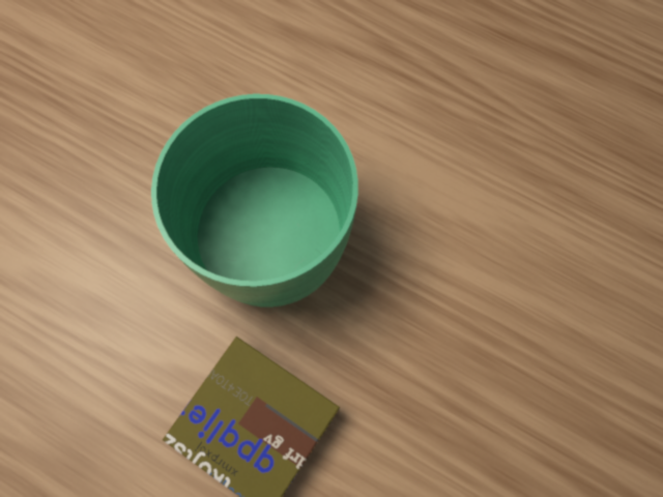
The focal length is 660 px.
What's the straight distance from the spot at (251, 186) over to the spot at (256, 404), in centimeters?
14.6

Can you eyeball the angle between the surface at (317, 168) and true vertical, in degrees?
7

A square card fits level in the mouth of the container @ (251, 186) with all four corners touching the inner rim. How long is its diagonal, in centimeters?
10.7

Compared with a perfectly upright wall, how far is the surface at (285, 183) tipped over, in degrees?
90

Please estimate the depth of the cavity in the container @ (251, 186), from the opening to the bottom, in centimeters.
8.3

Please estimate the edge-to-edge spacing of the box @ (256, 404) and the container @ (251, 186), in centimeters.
2.1

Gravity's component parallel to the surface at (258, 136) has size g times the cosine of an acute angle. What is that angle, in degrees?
4

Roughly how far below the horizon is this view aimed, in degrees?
73

